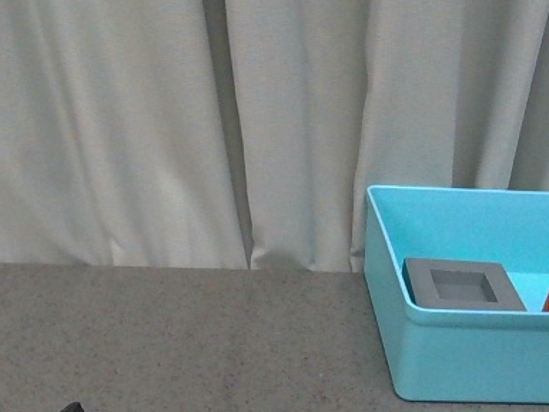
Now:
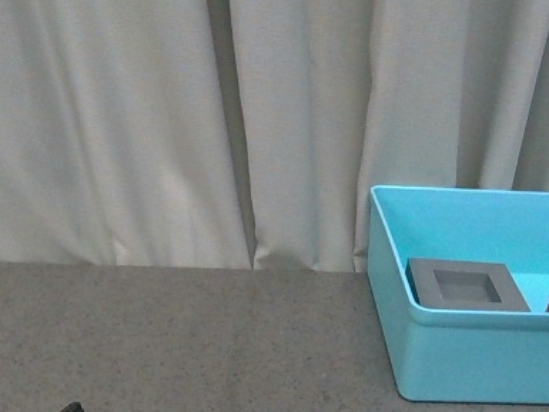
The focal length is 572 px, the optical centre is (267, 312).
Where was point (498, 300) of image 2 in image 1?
[494, 299]
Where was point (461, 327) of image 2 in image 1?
[457, 326]
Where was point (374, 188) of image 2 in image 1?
[370, 188]
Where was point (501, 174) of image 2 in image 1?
[497, 174]
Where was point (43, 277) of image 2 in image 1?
[40, 278]
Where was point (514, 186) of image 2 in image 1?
[510, 185]
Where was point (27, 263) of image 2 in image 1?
[24, 263]
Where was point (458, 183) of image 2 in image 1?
[454, 182]
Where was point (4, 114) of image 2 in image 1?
[0, 115]
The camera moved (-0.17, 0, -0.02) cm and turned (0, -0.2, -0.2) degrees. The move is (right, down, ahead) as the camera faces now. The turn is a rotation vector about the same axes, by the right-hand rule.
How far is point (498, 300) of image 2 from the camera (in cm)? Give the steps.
Same point in image 1: (494, 299)
Lens distortion: small
With the camera's turn undone = (494, 299) rotated by (0, 0.2, 0.2) degrees = (496, 300)
Parallax in x = 496 - 498 = -2 px, too small to triangulate
Depth by eye ~ 47.6 cm
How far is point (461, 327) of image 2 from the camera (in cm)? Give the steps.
Same point in image 1: (457, 326)
Lens distortion: small
With the camera's turn undone = (457, 326) rotated by (0, 0.2, 0.2) degrees = (459, 327)
Parallax in x = 459 - 461 = -2 px, too small to triangulate
Depth by eye ~ 43.5 cm
